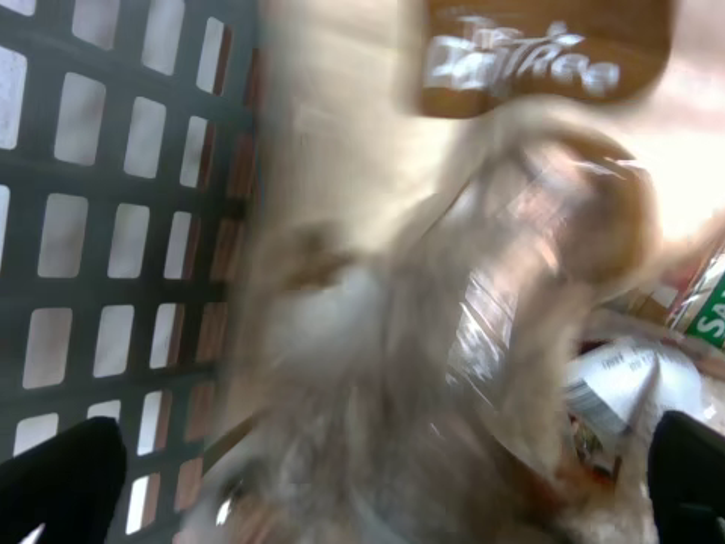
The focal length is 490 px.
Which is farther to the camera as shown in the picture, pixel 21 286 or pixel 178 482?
pixel 178 482

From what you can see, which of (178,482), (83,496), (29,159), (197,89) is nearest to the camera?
(83,496)

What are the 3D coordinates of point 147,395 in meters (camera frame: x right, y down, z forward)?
(-0.087, 0.050, 0.196)

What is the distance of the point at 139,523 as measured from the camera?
7.94 inches

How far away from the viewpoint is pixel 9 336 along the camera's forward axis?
15.1 cm

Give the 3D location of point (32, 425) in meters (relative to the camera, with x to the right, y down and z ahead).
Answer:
(-0.111, 0.052, 0.161)

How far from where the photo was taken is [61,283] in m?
0.161

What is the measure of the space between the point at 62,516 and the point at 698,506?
10.5cm

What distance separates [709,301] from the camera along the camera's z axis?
0.638 feet

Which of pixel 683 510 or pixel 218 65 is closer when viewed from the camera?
pixel 683 510

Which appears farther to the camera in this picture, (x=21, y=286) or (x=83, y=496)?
(x=21, y=286)

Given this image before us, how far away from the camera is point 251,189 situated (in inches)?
8.67

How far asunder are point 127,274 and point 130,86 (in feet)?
0.218

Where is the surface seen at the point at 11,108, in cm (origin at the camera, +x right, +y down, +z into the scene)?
(-10.3, -4.8, 14.0)

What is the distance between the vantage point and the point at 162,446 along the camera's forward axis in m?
0.207

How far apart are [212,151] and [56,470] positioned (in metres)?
0.148

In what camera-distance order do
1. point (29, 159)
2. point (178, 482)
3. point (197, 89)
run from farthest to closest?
1. point (178, 482)
2. point (197, 89)
3. point (29, 159)

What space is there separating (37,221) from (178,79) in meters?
0.072

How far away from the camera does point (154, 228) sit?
18.5 cm

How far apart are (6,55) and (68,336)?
0.293 feet

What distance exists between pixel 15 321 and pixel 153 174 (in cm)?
6.7

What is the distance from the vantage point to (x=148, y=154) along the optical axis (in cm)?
17.7

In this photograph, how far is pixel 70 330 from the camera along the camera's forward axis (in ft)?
0.546
